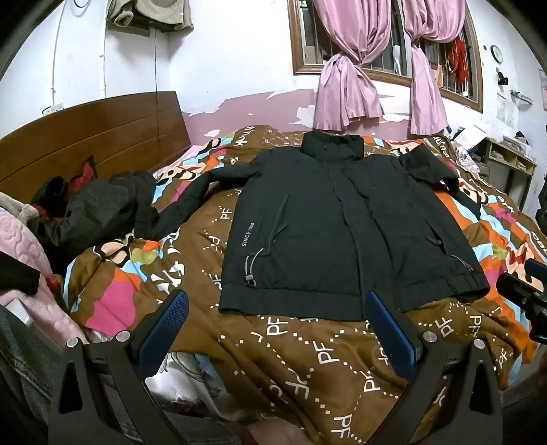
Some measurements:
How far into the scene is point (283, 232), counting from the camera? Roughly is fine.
34 centimetres

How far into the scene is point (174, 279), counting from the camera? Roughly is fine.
34 centimetres

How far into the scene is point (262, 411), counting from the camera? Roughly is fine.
15 centimetres

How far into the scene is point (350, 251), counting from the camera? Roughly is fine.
31 centimetres

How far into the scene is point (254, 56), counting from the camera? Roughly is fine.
111 centimetres

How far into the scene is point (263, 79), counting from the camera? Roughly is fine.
120 centimetres

